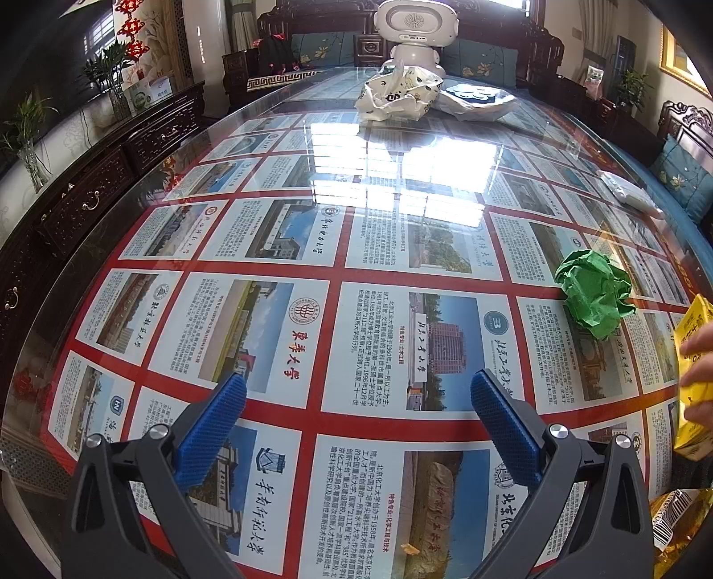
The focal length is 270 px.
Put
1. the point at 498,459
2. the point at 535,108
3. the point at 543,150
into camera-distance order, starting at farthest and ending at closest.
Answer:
the point at 535,108 > the point at 543,150 > the point at 498,459

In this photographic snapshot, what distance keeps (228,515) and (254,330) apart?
0.308ft

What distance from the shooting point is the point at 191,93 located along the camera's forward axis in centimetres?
104.4

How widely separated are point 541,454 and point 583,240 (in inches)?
8.40

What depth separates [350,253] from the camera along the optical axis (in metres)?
0.17

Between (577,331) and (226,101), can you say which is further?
(226,101)

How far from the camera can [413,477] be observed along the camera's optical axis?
0.304ft

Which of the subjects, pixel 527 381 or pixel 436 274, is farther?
pixel 436 274

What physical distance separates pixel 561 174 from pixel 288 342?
36.8cm

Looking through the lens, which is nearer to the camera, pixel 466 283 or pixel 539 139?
pixel 466 283

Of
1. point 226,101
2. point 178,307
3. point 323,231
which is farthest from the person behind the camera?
point 226,101

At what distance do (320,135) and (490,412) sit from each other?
320mm

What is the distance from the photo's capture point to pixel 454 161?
0.798ft

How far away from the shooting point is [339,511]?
0.08 meters

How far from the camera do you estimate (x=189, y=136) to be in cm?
102.3

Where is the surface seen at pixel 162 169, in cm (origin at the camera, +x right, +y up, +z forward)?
(-26.6, 17.3, 27.3)

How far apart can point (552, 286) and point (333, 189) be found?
0.585ft

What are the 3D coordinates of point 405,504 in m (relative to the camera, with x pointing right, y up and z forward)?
(0.019, -0.084, 0.086)

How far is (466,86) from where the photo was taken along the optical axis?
0.36m

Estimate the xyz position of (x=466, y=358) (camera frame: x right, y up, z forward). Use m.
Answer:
(0.053, -0.030, 0.123)

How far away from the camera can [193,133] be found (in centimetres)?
104.1

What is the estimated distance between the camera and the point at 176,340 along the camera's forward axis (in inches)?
5.08

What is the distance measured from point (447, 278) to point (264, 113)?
0.43 m
